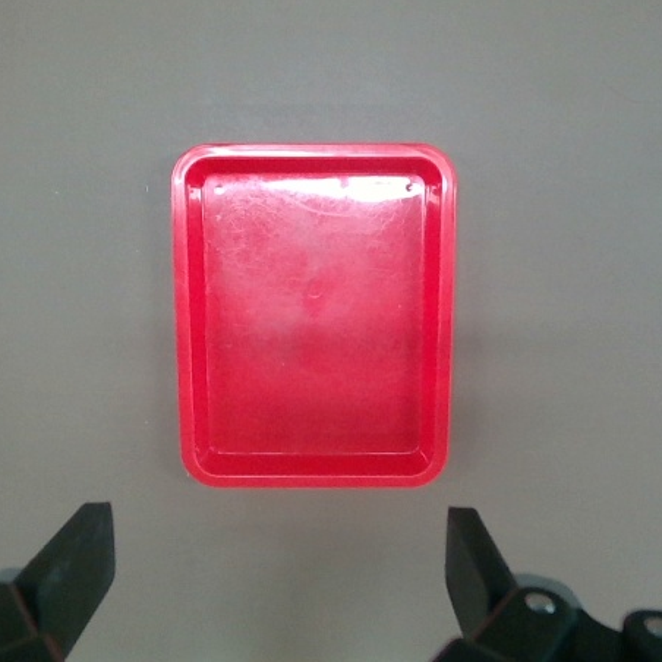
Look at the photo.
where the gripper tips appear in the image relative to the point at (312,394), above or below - below
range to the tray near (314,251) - 0.561 meters
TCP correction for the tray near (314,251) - 0.006 meters right; 0.074 meters up
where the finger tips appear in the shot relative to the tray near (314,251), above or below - below
